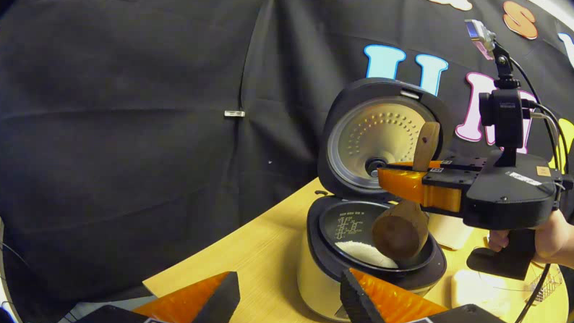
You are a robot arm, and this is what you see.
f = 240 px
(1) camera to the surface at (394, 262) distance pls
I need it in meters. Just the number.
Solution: 0.376
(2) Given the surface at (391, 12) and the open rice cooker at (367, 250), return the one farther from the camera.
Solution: surface at (391, 12)
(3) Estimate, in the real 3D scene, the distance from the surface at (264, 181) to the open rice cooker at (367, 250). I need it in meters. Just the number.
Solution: 0.715
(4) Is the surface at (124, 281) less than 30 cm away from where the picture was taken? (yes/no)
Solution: No.
